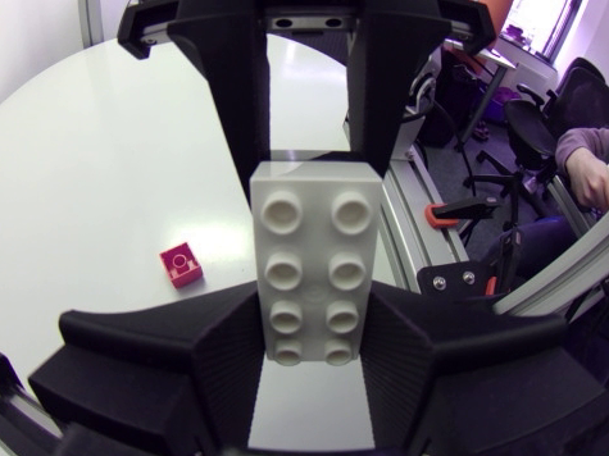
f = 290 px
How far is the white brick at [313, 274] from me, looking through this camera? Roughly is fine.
~0.08 metres.
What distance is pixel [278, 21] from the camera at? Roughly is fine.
~0.09 metres.
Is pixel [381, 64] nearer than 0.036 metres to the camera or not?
No.
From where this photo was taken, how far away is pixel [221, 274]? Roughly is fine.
~0.27 metres.
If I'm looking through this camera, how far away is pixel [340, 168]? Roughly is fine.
~0.09 metres.
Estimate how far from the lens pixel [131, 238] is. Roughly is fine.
~0.27 metres.
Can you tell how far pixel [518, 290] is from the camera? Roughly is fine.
~0.16 metres.
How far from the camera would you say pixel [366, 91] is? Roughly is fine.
~0.08 metres.
